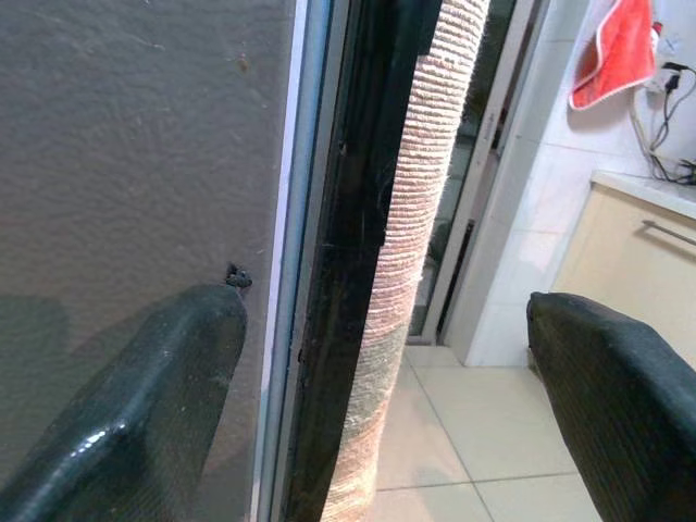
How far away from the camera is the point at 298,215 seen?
9.4cm

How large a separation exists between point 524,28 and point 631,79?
309 mm

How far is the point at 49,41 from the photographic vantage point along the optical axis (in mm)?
75

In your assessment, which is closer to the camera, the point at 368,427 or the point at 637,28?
the point at 368,427

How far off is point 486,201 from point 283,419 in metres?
1.361

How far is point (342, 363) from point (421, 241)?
0.118ft

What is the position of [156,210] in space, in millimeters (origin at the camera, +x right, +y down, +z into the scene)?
(-41, -11, 92)

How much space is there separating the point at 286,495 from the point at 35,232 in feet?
0.322

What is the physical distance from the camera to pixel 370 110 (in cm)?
8.1

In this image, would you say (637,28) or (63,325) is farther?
(637,28)

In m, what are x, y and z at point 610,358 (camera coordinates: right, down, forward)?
(0.041, 0.015, 0.070)

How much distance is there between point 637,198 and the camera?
1.168 m

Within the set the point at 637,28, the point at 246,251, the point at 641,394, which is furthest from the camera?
the point at 637,28

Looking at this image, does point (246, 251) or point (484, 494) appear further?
point (484, 494)

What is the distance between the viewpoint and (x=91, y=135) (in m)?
0.084

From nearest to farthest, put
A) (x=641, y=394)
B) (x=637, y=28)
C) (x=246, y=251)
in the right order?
(x=641, y=394) → (x=246, y=251) → (x=637, y=28)

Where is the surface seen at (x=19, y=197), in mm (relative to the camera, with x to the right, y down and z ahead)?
(-65, -13, 86)

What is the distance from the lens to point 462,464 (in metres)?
1.131

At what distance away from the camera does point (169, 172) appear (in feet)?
0.293

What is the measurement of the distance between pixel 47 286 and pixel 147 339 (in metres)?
0.040

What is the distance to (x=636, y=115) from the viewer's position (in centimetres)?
123.3

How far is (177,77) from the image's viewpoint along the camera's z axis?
82 mm

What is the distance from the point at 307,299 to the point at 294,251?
0.012m
